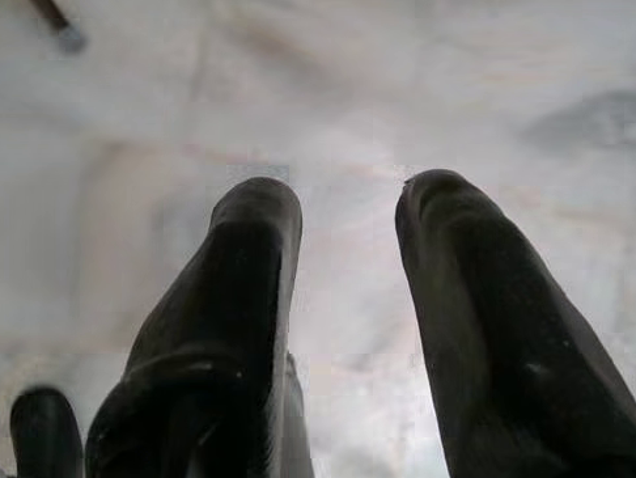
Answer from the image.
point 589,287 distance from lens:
0.701 meters
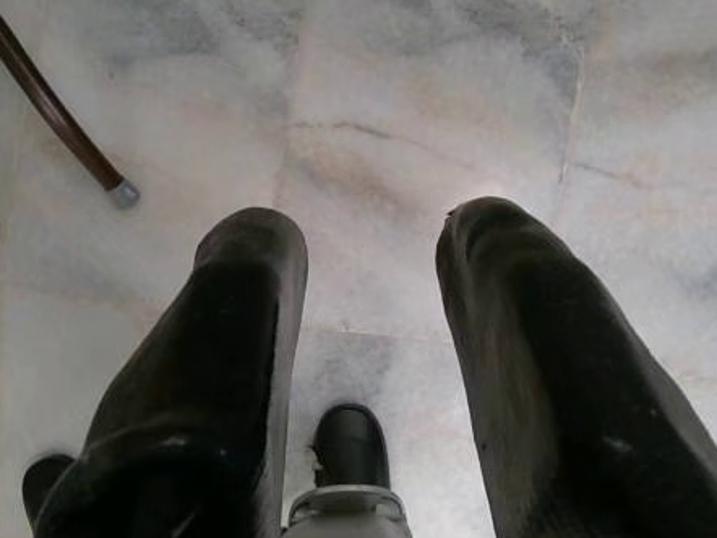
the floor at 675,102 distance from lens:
0.669 meters
